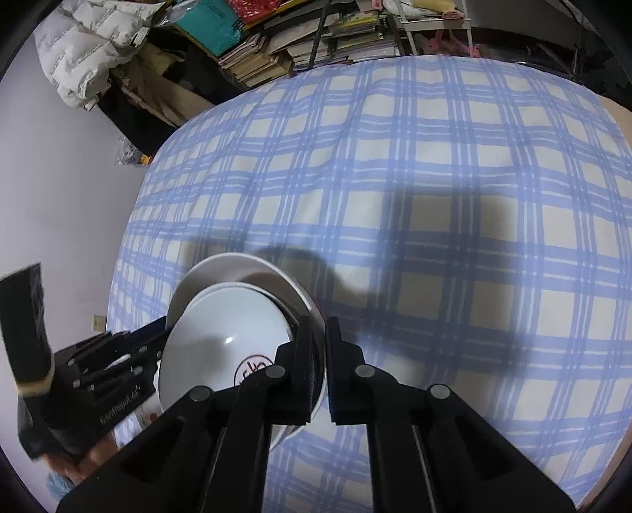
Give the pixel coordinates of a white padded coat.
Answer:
(79, 47)

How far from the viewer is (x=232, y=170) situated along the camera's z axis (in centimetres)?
25.7

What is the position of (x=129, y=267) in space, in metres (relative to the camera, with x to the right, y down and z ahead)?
(-0.346, 0.011, 0.359)

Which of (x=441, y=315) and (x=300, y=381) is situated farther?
(x=441, y=315)

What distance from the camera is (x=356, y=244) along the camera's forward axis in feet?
0.568

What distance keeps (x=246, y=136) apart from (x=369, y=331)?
0.841ft

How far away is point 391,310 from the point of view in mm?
154

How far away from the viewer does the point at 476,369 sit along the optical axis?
11.7cm

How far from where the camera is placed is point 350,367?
0.085 m

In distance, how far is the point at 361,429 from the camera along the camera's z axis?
144 millimetres

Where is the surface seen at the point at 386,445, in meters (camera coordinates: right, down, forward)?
(0.017, 0.045, 0.045)

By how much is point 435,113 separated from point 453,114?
17 mm

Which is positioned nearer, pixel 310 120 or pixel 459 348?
pixel 459 348

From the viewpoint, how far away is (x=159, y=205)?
13.67 inches

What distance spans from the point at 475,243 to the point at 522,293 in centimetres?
4.7

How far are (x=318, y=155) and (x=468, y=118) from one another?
0.142 metres

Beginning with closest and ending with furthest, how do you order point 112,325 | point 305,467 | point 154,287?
1. point 305,467
2. point 154,287
3. point 112,325

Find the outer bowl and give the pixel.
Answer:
[229, 268]

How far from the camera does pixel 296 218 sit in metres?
0.202
